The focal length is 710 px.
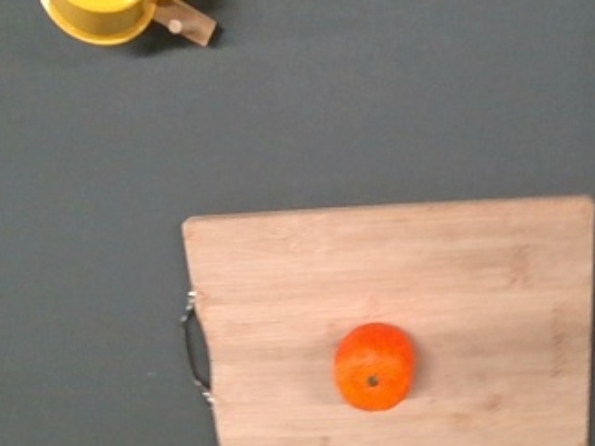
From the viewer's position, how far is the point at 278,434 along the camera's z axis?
2.085 ft

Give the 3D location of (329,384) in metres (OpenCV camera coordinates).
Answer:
(0.029, 0.141, 0.615)

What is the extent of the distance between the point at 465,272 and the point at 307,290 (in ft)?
0.433

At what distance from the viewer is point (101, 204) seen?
623mm

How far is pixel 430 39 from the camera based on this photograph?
54.3 cm

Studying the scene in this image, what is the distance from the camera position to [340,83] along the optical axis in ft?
1.848

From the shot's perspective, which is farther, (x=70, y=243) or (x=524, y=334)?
(x=70, y=243)

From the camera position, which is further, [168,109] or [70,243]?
[70,243]

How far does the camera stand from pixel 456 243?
56.3 centimetres

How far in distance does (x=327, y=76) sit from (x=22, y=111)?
25.0 cm

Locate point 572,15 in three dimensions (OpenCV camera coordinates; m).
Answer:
(0.203, -0.154, 0.519)

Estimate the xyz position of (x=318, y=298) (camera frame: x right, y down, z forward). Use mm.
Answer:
(19, 63, 596)

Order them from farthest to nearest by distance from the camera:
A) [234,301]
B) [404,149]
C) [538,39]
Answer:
[234,301] > [404,149] > [538,39]

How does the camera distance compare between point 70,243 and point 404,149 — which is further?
point 70,243

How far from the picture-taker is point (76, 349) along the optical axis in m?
0.662

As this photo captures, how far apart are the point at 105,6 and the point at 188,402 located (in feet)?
1.147

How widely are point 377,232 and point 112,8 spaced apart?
0.247 m

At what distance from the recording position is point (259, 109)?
58.0 cm

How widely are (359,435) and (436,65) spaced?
32.4 cm

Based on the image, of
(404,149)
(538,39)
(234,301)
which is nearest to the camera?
(538,39)

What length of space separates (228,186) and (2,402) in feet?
1.015

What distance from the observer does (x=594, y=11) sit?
516 millimetres

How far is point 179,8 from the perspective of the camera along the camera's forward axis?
0.549 m
